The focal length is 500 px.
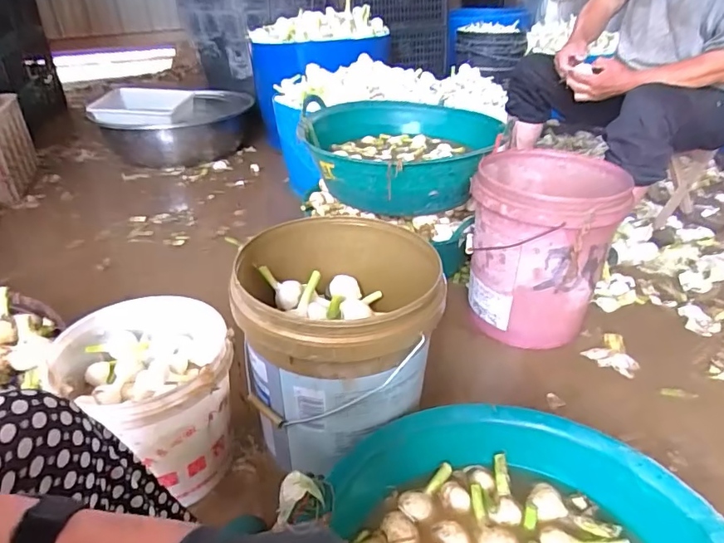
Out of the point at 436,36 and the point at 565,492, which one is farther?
the point at 436,36

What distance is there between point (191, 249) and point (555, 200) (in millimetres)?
1039

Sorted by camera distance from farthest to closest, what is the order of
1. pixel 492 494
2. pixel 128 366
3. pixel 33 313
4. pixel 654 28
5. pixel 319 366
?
pixel 654 28, pixel 33 313, pixel 128 366, pixel 492 494, pixel 319 366

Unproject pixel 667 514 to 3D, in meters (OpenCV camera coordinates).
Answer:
(0.387, 0.307, 0.634)

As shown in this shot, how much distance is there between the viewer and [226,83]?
2.11m

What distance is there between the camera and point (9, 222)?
62.28 inches

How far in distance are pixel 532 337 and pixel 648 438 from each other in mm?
281

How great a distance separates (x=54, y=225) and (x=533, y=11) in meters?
2.18

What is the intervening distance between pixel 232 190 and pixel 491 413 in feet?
4.32

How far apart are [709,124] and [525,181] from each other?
1.589ft

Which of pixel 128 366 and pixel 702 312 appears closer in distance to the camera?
pixel 128 366

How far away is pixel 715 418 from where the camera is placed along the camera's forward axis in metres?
0.94

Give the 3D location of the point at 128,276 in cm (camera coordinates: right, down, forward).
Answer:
(-65.7, 1.3, 141.0)

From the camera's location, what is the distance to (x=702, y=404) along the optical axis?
3.161 feet

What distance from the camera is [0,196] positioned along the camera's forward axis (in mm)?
1670

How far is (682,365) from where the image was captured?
1.05m

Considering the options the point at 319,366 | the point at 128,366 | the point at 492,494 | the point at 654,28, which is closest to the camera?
the point at 319,366

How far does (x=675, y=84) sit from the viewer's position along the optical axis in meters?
1.11

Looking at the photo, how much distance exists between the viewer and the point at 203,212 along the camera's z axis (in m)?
1.67

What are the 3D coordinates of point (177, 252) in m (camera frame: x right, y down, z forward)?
(-0.545, -0.055, 1.480)

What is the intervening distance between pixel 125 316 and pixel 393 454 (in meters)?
0.48

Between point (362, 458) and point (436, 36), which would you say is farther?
point (436, 36)

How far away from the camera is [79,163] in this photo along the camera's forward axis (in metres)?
1.99
